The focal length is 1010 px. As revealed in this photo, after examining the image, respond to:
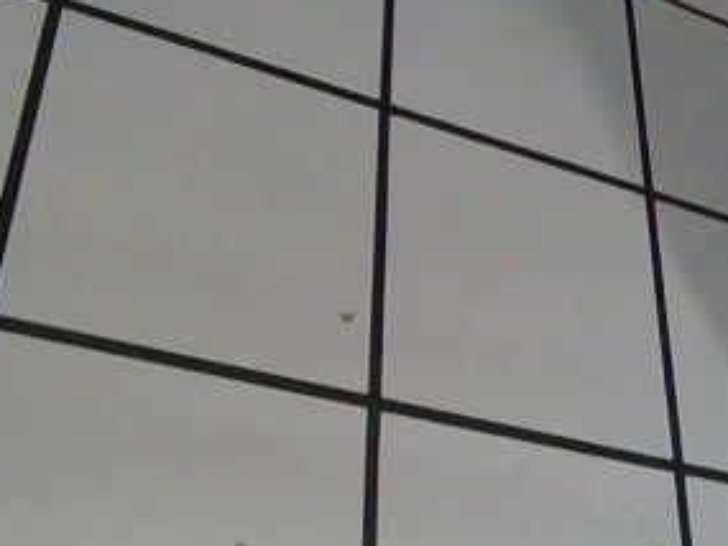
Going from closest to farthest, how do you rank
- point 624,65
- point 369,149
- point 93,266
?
point 93,266
point 369,149
point 624,65

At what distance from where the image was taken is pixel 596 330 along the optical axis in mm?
310

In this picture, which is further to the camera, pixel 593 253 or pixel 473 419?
pixel 593 253

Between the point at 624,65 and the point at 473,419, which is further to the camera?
the point at 624,65

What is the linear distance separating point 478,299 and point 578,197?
0.202 feet

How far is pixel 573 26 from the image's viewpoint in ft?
1.230

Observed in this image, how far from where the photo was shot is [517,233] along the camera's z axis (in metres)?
0.315

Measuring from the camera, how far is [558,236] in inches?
12.68

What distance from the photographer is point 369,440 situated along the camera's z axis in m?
0.259

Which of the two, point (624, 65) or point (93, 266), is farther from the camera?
point (624, 65)

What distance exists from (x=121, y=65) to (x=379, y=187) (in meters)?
0.080

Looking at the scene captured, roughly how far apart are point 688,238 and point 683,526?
10.6 cm

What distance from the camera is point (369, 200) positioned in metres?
0.297

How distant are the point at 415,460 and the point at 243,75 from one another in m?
0.123

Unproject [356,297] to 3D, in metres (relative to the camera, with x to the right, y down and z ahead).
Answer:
(-0.002, 0.007, 0.279)

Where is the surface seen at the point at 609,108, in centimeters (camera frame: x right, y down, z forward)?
(8.7, -5.8, 36.2)

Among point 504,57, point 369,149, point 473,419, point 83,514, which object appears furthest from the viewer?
point 504,57

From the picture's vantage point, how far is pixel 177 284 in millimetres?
258

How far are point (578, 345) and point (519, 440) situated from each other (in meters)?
0.041

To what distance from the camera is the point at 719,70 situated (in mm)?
400

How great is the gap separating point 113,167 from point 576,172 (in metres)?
0.154

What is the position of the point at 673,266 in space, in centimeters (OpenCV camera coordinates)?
(10.3, -0.2, 33.7)

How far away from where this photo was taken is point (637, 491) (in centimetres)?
28.6
